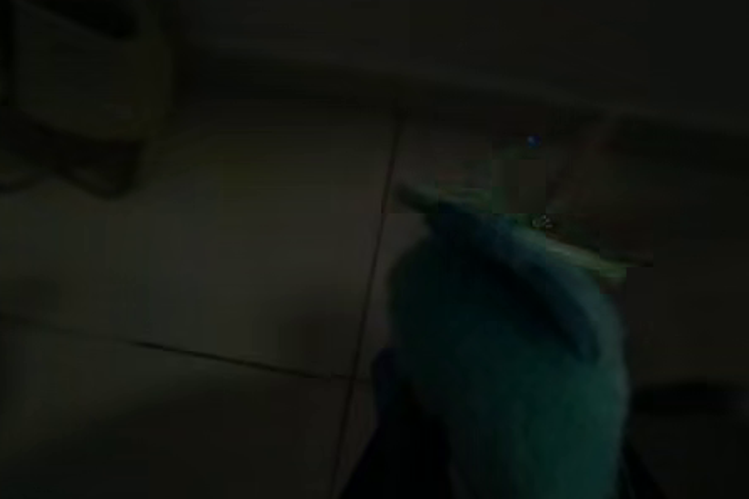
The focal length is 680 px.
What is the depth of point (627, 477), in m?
0.072
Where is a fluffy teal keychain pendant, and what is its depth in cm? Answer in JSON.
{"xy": [508, 331], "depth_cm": 7.4}
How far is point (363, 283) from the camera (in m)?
0.649
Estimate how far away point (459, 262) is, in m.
0.080
